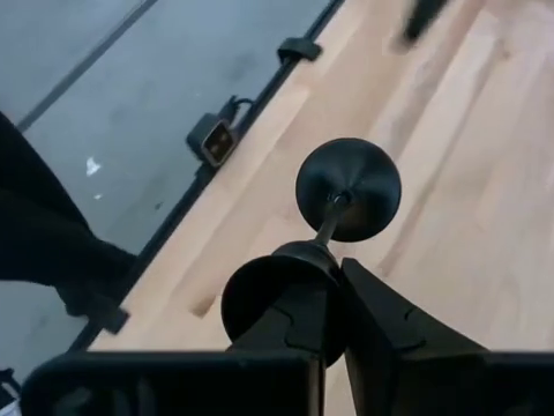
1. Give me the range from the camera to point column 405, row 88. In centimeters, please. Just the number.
45.5
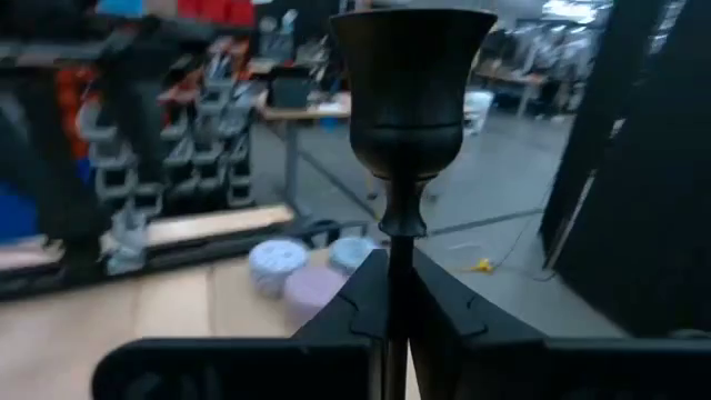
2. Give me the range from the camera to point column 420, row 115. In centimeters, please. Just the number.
8.0
